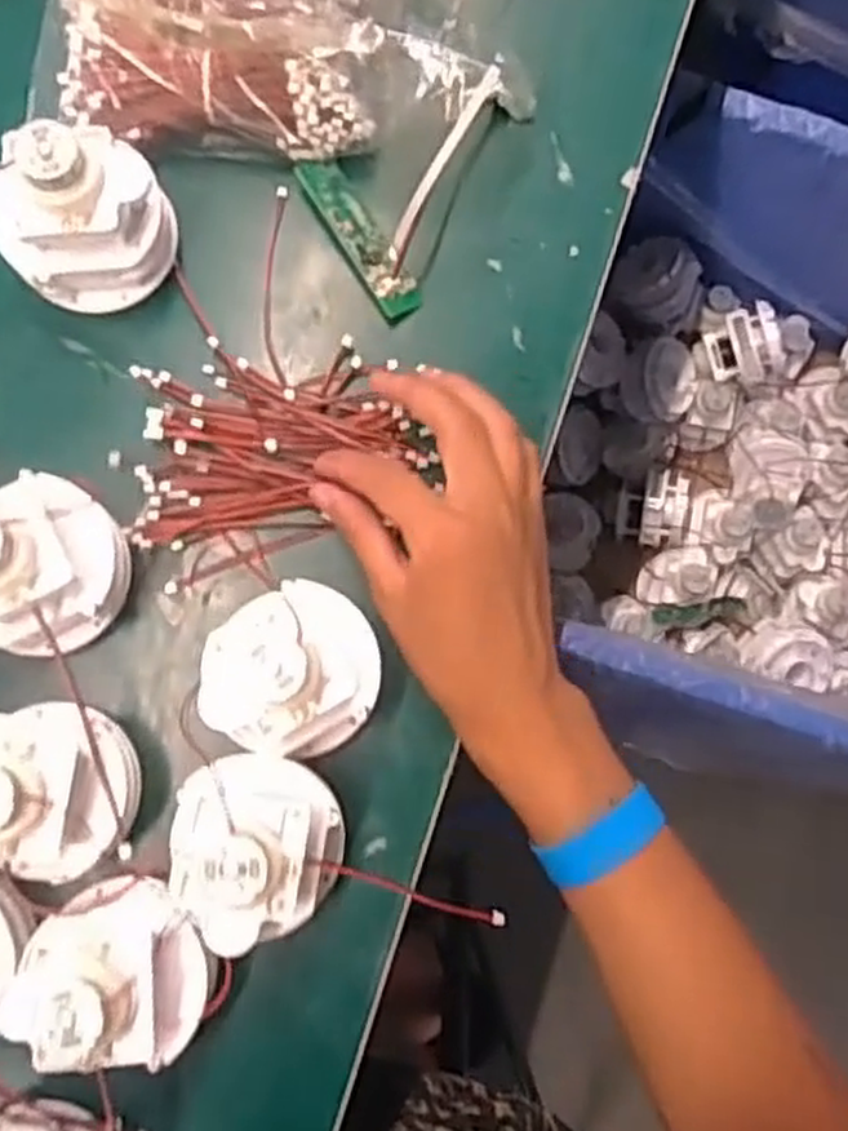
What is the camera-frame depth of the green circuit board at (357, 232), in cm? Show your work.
Edges: (304, 161), (410, 314)
Actual size parallel to the image plane ≈ 8.6 cm
Size in pixels = √((410 - 304)² + (314 - 161)²) = 186 px
Focal length ≈ 980 px
Distance = focal length × actual size / size in pixels = 980 × 8.6 / 186 = 45.3 cm
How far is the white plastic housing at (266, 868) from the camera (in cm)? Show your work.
Edges: (241, 752), (241, 957)
Actual size parallel to the image plane ≈ 7.9 cm
Size in pixels = 957 - 752 = 205 px
Distance = focal length × actual size / size in pixels = 980 × 7.9 / 205 = 37.8 cm
